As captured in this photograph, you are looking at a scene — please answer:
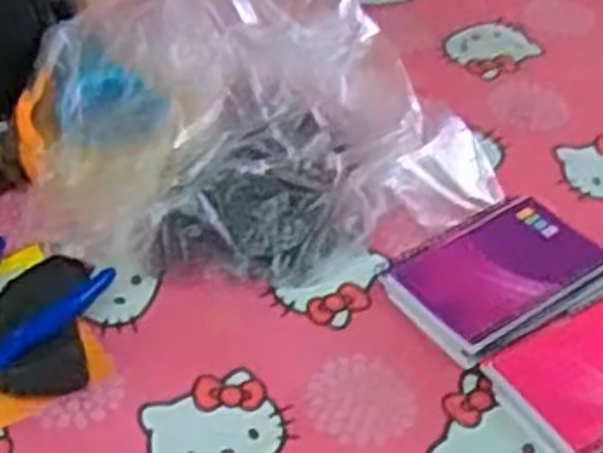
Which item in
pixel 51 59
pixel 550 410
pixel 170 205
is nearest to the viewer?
pixel 550 410

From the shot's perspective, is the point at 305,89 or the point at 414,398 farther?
the point at 305,89

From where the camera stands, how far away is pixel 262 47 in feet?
2.45

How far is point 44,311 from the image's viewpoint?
0.61 meters

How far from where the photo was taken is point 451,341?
0.60 metres

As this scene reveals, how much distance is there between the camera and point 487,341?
603mm

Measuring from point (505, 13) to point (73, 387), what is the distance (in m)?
0.54

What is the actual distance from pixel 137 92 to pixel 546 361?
335 millimetres

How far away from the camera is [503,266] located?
64.1cm

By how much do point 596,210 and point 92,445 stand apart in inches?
15.35

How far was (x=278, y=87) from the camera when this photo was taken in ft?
2.40

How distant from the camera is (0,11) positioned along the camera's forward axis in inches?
29.36

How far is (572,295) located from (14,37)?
0.46m

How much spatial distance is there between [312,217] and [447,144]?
0.11 metres

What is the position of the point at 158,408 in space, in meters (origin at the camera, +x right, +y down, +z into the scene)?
(-0.086, 0.109, 0.584)

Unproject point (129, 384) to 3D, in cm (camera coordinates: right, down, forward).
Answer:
(-10.5, 9.6, 59.5)

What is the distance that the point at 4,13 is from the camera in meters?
0.75

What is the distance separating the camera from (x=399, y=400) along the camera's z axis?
0.58 meters

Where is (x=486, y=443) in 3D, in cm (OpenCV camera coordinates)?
(10.8, 12.6, 56.0)

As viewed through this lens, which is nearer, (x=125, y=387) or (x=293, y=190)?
(x=125, y=387)

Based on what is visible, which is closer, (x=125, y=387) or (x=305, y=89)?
(x=125, y=387)

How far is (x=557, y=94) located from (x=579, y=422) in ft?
1.14

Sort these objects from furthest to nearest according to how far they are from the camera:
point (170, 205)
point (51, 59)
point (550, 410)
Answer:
point (51, 59) → point (170, 205) → point (550, 410)
